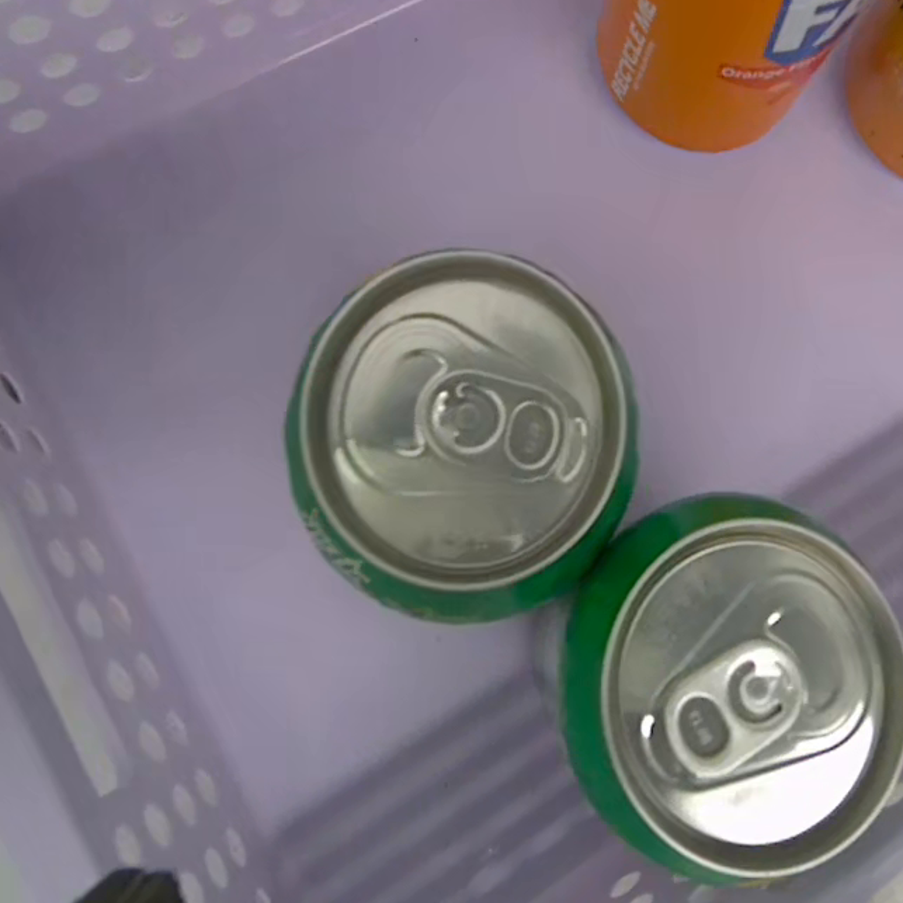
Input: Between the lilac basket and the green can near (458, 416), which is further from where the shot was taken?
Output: The lilac basket.
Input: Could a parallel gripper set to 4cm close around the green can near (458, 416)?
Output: Nope.
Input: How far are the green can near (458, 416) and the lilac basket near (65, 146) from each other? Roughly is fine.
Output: Around 16cm.
